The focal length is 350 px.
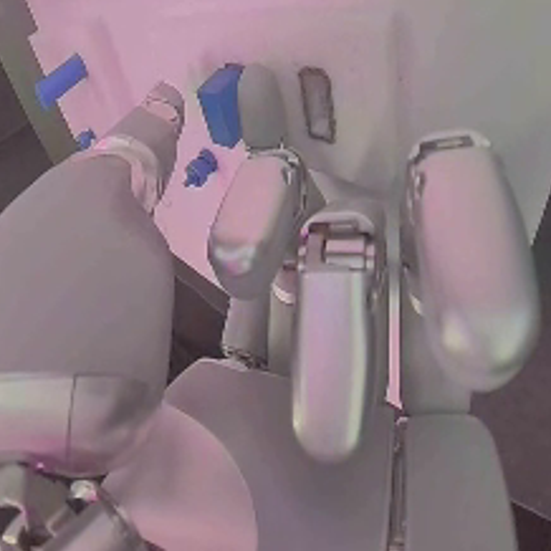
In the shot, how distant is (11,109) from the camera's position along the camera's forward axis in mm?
831

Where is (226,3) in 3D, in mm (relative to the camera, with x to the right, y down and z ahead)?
(-16, -81, 108)

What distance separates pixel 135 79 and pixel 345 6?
0.487 ft

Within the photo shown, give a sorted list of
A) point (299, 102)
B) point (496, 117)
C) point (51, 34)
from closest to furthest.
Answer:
1. point (496, 117)
2. point (299, 102)
3. point (51, 34)

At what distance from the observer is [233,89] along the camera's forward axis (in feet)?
0.380

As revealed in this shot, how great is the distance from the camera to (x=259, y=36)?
4.16 inches

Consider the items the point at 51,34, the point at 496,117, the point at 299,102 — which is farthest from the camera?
the point at 51,34

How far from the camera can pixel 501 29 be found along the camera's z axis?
2.68 inches

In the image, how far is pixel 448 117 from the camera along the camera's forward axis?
9.3 centimetres

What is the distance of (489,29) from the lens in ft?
0.230

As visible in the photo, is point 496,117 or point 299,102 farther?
point 299,102

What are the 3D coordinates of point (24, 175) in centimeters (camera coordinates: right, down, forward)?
(-88.6, -24.6, 96.4)

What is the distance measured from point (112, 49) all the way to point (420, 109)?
7.10 inches

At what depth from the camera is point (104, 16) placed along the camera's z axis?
157mm

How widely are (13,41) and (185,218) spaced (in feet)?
1.182

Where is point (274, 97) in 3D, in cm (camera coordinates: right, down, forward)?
(0.0, -5.0, 11.2)

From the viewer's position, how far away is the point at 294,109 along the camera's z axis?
0.117 m

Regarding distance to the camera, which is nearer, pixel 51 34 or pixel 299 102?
pixel 299 102

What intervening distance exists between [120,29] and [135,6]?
0.027 m

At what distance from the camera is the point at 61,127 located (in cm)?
39.5
